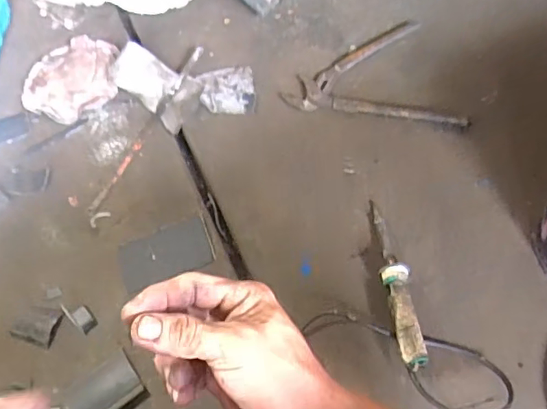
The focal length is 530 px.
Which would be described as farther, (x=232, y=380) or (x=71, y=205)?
(x=71, y=205)

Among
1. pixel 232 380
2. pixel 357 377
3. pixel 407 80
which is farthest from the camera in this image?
pixel 407 80

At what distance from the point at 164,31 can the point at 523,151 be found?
1.842 ft

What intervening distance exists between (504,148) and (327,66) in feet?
0.893

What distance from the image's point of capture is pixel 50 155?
737 mm

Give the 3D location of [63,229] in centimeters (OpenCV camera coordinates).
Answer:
(-27.3, 3.2, 68.6)

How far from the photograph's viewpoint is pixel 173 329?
0.293 metres

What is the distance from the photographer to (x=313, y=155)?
0.705 meters

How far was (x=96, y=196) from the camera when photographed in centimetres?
70.9

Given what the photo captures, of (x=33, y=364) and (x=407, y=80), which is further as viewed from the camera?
(x=407, y=80)

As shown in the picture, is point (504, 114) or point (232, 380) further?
point (504, 114)

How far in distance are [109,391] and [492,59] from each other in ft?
2.194

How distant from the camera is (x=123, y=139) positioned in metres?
0.750

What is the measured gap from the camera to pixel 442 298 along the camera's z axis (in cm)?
61.4

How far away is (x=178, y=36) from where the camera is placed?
83.5 centimetres

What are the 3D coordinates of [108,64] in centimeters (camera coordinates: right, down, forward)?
(-24.9, -21.3, 79.5)

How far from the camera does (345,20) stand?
82.2 cm

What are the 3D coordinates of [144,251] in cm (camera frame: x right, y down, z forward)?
(-16.2, 5.9, 66.5)

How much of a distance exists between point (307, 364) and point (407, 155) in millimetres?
445

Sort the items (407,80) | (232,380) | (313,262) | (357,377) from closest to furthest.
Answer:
(232,380) < (357,377) < (313,262) < (407,80)

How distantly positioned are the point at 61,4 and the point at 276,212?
0.546 meters

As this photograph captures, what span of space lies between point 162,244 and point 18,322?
19.0 centimetres

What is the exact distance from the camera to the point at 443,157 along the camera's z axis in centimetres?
68.0
